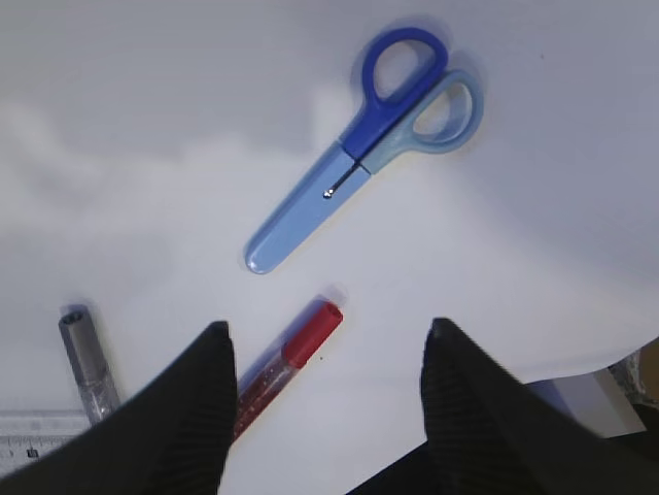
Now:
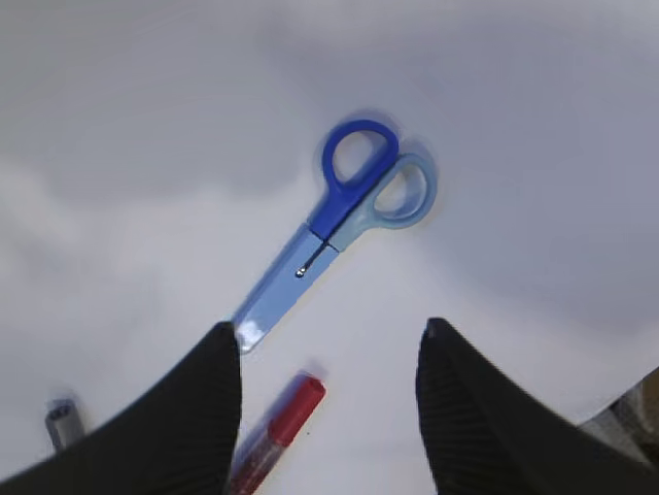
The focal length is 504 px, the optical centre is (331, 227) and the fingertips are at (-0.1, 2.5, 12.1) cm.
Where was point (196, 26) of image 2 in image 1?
out of view
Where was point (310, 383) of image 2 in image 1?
[327, 308]
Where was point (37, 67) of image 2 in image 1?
out of view
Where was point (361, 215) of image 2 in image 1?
[398, 136]
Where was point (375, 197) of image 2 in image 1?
[414, 118]
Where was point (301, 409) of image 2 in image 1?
[316, 335]
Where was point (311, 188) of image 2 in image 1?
[347, 103]
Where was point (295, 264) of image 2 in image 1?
[323, 184]
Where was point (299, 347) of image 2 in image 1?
[320, 270]
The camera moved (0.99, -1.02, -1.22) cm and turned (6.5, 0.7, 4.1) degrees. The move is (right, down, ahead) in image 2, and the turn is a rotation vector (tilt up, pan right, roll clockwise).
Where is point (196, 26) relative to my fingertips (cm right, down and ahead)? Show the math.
Match in image 1: out of view, so can't triangulate
Depth ~ 19.9 cm
Right of the camera = (x - centre x) * depth / focal length = (196 - 331) * 19.9 / 504 = -5.3 cm
Down from the camera = (y - centre y) * depth / focal length = (26 - 227) * 19.9 / 504 = -7.9 cm
From the fingertips = (right, down, depth) - fingertips = (-5.3, -7.9, 19.9) - (-0.1, 2.5, 12.1) = (-5.2, -10.4, 7.8) cm
Between the fingers? no
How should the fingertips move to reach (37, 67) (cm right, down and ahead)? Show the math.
Match in image 1: out of view, so can't triangulate
Depth ~ 19.7 cm
Right of the camera = (x - centre x) * depth / focal length = (37 - 331) * 19.7 / 504 = -11.5 cm
Down from the camera = (y - centre y) * depth / focal length = (67 - 227) * 19.7 / 504 = -6.3 cm
From the fingertips = (right, down, depth) - fingertips = (-11.5, -6.3, 19.7) - (-0.1, 2.5, 12.1) = (-11.4, -8.8, 7.6) cm
Between the fingers? no
